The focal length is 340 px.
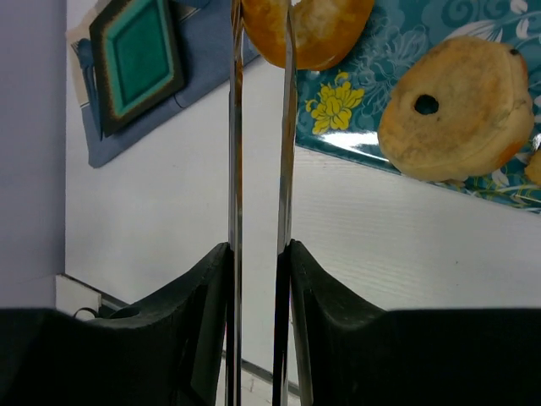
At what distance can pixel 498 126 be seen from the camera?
21.3 centimetres

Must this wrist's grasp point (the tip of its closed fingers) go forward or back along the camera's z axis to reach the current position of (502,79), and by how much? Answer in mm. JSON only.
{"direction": "forward", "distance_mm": 65}

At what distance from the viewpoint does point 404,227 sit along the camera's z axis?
30.3 cm

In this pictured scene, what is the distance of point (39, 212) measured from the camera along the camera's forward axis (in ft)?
2.267

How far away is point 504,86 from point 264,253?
278mm

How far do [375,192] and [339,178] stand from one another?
0.130ft

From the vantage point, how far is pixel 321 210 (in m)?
0.351

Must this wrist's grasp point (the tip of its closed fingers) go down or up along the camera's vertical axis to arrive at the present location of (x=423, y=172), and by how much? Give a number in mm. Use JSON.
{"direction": "up", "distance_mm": 44}

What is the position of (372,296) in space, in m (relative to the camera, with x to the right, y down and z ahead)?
(0.097, 0.088, 0.322)

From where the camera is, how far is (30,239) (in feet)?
2.247

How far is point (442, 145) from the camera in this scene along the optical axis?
238mm

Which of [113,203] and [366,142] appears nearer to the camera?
[366,142]

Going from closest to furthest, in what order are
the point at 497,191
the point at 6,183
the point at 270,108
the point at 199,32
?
the point at 497,191, the point at 270,108, the point at 199,32, the point at 6,183

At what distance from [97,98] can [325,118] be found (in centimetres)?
45.2

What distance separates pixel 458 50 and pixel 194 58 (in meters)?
0.317

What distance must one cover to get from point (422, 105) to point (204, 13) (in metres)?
0.311

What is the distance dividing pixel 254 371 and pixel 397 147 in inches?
12.31

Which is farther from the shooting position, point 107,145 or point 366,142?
point 107,145

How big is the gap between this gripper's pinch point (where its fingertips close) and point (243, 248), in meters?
0.270

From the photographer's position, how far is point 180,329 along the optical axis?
0.062 metres

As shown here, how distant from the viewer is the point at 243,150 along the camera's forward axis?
411 mm

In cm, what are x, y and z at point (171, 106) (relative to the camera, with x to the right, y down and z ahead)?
(-14.2, -13.9, 46.7)

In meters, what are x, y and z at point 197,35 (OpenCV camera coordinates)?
(-0.098, -0.223, 0.436)

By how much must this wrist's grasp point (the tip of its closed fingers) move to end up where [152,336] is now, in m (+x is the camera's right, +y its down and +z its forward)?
(-0.012, 0.000, -0.101)

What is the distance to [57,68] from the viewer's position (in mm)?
685

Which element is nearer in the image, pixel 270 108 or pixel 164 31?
pixel 270 108

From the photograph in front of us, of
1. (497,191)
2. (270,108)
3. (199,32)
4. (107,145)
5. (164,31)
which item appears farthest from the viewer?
(107,145)
